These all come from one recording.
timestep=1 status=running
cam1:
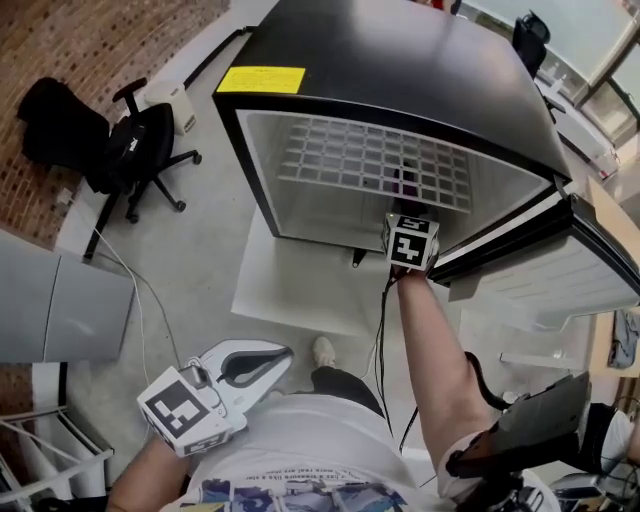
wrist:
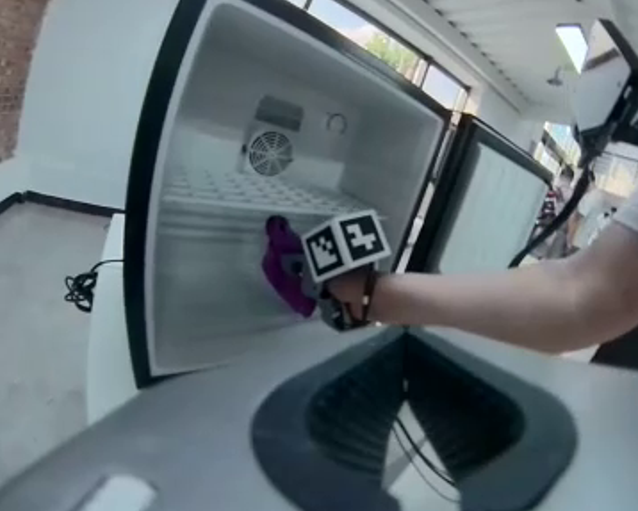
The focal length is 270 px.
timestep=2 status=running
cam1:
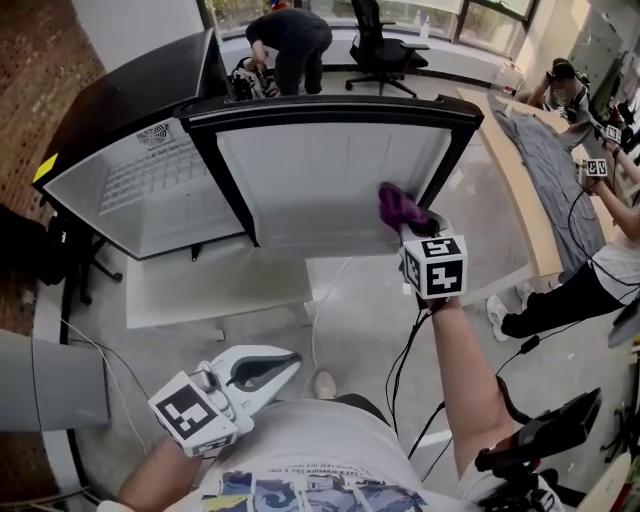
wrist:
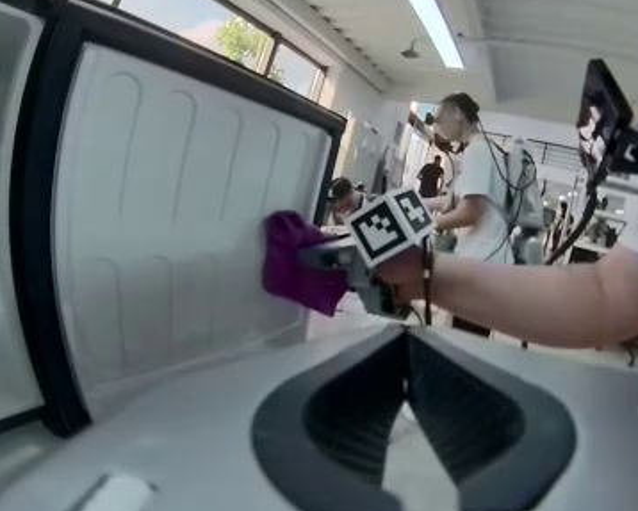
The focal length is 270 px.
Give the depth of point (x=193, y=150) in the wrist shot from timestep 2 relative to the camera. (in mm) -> approximately 281 mm
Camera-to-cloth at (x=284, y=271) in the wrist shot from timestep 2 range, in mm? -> approximately 410 mm
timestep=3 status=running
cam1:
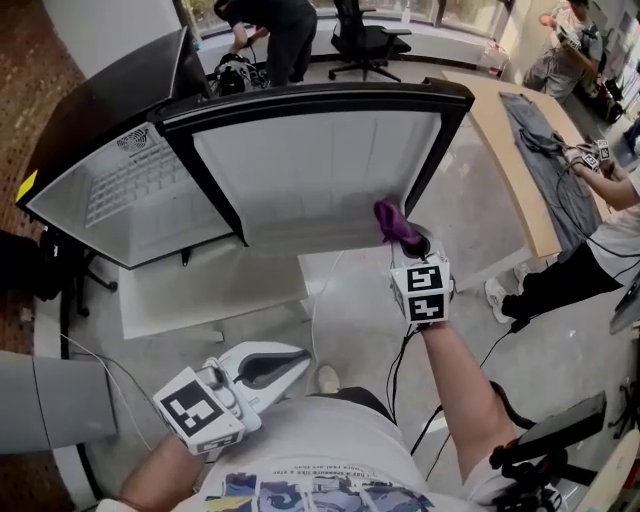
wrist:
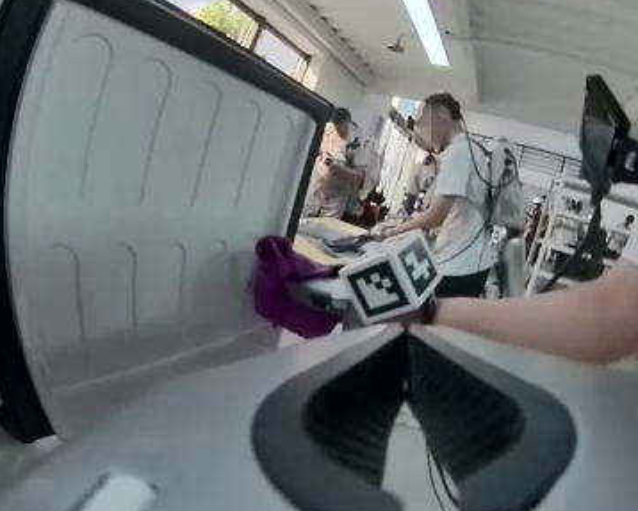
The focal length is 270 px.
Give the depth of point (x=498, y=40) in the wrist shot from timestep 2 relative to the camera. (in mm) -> approximately 1500 mm
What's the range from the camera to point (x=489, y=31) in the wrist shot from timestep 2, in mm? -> approximately 1521 mm
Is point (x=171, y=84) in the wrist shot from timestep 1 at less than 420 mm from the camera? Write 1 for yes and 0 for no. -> 1
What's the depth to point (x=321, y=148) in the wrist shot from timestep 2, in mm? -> approximately 396 mm
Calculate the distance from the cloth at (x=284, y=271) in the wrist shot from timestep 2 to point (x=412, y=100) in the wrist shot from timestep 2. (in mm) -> approximately 3817 mm
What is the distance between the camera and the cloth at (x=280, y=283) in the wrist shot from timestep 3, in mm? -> approximately 374 mm
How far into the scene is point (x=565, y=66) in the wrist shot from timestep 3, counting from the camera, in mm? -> approximately 1397 mm
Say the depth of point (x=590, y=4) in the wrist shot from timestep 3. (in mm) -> approximately 660 mm
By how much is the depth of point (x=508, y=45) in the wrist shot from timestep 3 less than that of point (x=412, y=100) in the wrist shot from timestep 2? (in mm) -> 1759 mm
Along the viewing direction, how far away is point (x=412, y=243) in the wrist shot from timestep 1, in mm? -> approximately 427 mm
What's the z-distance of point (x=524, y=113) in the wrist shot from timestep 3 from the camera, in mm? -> approximately 2560 mm
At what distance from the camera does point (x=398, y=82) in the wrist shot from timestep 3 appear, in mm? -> approximately 3224 mm
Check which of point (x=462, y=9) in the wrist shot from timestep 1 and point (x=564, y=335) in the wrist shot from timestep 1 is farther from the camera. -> point (x=462, y=9) in the wrist shot from timestep 1
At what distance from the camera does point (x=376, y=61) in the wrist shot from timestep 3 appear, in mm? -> approximately 3069 mm
